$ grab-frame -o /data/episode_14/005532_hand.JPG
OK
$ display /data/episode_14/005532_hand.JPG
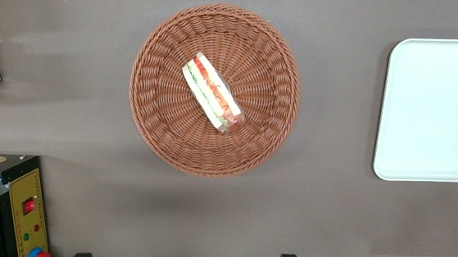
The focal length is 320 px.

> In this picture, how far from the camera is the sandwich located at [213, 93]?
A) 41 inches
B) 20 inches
B)
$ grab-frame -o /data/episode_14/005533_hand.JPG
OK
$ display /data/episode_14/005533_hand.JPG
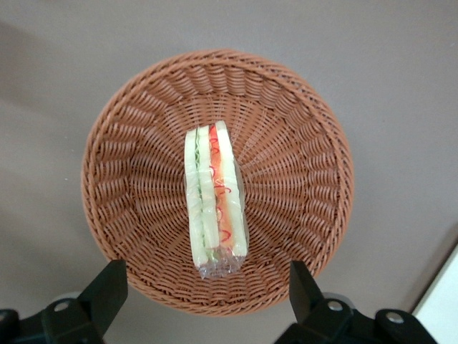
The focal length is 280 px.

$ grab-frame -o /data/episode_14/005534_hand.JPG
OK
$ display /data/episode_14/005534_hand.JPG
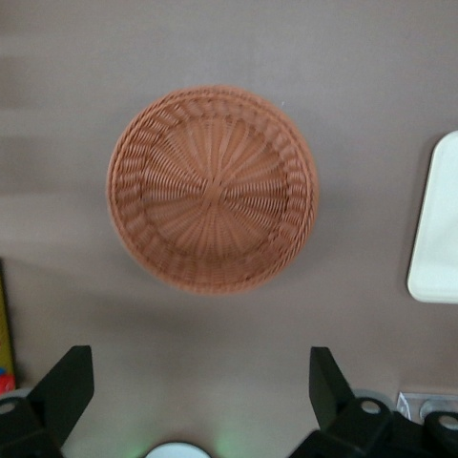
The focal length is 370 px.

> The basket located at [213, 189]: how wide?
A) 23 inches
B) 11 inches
B)
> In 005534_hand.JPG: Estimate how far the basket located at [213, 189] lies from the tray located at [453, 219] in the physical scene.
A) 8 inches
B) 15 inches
B)
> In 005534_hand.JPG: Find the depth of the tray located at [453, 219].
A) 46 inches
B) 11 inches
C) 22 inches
C)
